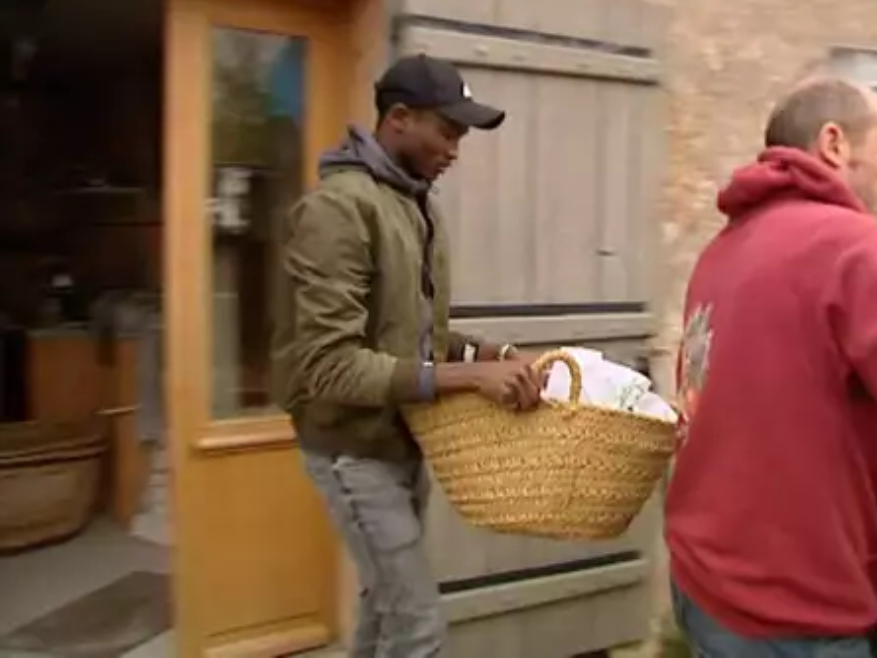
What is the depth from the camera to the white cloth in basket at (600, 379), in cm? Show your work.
Edges: (541, 392), (676, 414)
Actual size across the view ≈ 25.5 cm
Apparent size = √((676 − 541)² + (414 − 392)²) = 137 px
Focal length ≈ 1270 px
Distance = focal length × actual size ÷ apparent size = 1270 × 25.5 ÷ 137 = 236.4 cm
